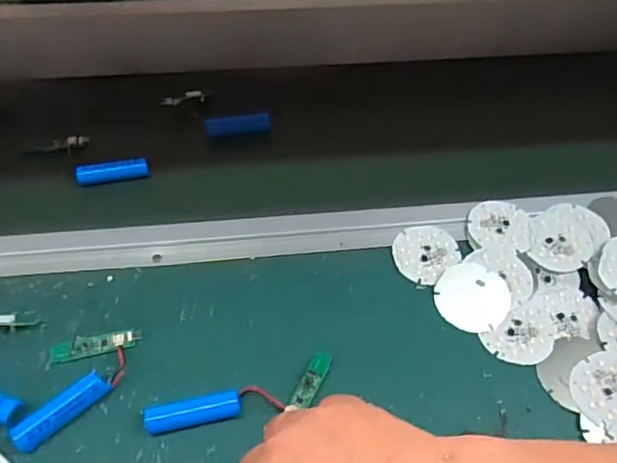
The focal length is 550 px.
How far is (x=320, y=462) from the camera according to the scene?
19.1cm

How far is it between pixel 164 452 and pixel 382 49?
503 millimetres

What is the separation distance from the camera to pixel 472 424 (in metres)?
0.408

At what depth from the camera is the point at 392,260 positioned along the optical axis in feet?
1.627

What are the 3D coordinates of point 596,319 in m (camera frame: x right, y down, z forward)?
(0.240, 0.073, 0.459)

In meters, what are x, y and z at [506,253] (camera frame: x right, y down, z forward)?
(0.178, 0.020, 0.494)

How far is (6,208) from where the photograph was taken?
1.802ft

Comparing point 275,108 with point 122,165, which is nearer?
point 122,165

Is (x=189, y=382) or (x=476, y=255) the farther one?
(x=476, y=255)

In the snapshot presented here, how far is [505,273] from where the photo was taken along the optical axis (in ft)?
1.578

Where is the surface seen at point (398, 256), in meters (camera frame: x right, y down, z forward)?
(0.082, 0.022, 0.498)

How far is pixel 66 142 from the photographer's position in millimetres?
569

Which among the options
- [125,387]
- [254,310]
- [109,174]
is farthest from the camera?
[109,174]

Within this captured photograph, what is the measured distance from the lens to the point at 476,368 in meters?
0.435

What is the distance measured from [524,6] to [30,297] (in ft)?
2.183

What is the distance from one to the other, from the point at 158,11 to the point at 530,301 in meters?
0.491

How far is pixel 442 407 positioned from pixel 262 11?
1.502 ft

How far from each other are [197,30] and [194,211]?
0.209 metres

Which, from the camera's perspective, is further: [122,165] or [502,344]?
[122,165]

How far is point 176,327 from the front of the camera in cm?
44.8

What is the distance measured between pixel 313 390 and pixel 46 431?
19.0 cm

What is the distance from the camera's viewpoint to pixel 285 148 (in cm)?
62.6

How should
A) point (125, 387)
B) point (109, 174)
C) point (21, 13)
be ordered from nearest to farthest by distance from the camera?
point (125, 387) < point (109, 174) < point (21, 13)
